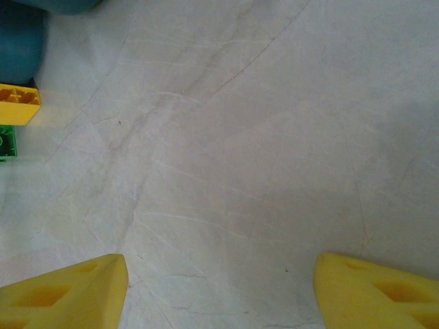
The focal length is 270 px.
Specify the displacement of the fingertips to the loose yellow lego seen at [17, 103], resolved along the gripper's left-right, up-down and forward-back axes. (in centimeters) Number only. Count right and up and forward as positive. [-15.0, 2.7, 12.9]
